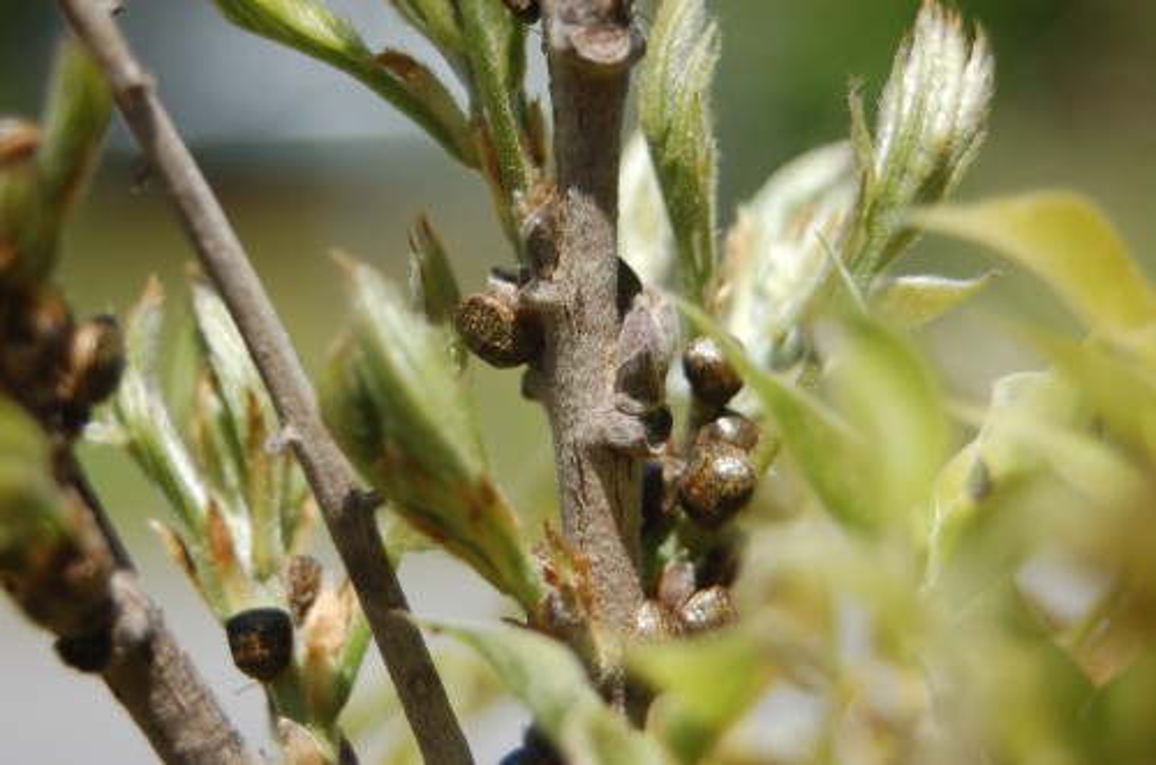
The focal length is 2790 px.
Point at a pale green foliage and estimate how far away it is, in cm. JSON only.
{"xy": [236, 509], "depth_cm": 17.9}
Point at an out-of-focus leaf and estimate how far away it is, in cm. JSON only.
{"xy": [421, 435], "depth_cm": 13.9}
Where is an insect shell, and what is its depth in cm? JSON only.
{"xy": [715, 484], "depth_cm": 16.5}
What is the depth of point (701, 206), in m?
0.180
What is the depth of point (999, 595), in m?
0.133
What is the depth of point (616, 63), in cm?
15.5
